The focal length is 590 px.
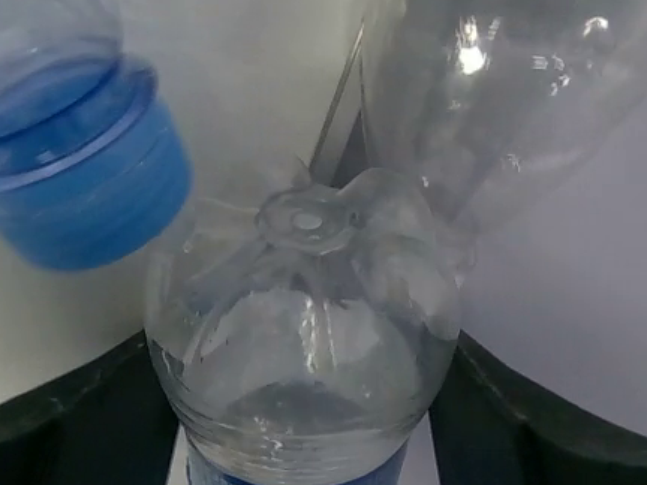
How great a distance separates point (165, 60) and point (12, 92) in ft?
0.12

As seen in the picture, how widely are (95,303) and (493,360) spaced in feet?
0.29

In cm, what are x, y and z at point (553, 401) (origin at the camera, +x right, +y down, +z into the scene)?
(3.5, 2.5, 8.9)

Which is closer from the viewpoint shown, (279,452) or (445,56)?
(279,452)

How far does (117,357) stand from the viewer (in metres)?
0.11

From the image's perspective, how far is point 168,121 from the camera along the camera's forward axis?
9.1 centimetres

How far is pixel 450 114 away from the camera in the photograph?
14.4 centimetres

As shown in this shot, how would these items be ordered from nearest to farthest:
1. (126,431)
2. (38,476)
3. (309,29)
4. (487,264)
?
(38,476), (126,431), (309,29), (487,264)

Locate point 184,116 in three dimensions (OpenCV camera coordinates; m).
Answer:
(-0.029, -0.026, 0.123)

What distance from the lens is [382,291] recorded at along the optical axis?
0.362 feet

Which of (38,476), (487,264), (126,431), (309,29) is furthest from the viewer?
(487,264)

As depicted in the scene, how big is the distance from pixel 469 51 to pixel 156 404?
0.347 feet

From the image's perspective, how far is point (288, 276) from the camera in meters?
0.11

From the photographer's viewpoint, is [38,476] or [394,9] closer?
[38,476]

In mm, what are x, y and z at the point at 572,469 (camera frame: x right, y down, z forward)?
(25, 22, 57)

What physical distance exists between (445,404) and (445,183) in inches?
2.36

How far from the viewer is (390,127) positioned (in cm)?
14.5

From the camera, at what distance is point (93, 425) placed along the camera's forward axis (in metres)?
0.09

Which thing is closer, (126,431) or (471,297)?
(126,431)

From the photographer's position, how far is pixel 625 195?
13.8 cm

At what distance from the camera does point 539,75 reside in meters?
0.14

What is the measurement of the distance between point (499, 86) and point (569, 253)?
45 millimetres

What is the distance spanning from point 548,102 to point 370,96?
4.3 cm
